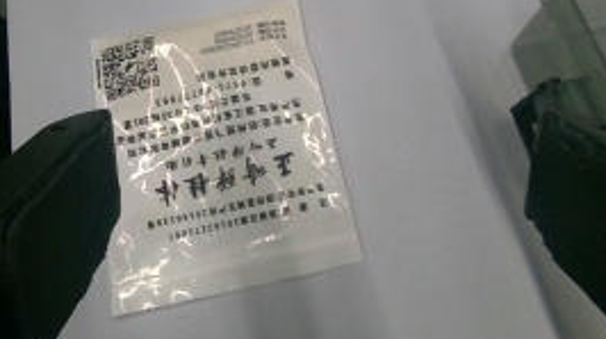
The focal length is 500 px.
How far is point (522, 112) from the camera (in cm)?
15.5
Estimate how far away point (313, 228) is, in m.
0.155
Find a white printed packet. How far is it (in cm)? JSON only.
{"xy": [235, 221], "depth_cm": 15.7}
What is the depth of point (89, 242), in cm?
8.1
